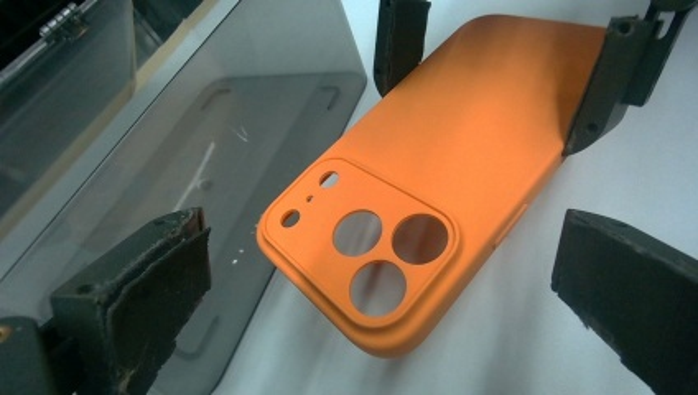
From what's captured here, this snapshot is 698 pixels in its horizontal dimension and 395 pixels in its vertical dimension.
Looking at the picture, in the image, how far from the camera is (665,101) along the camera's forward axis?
165 millimetres

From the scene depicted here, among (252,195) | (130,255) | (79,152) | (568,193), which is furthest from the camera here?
(79,152)

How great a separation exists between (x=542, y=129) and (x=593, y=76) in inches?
0.88

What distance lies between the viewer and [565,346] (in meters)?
0.127

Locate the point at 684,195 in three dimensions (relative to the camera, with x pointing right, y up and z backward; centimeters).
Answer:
(13.3, 0.1, -14.1)

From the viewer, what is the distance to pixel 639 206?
0.144m

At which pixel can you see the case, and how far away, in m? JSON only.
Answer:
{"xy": [412, 204], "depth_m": 0.117}

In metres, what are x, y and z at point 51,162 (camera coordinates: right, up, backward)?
(-0.206, 0.025, -0.245)

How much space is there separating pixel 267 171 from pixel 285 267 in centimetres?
12.0

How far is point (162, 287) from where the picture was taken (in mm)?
69

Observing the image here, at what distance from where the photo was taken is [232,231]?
210mm

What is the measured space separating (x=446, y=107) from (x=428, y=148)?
2.3cm

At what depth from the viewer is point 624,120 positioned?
167mm

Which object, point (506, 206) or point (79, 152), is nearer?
point (506, 206)

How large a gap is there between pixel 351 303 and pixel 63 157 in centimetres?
26.2

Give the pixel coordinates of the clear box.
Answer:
[165,140]

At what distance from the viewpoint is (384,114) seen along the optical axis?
0.492ft

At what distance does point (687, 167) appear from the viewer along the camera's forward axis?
0.146m

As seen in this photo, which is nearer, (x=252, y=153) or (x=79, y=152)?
(x=252, y=153)
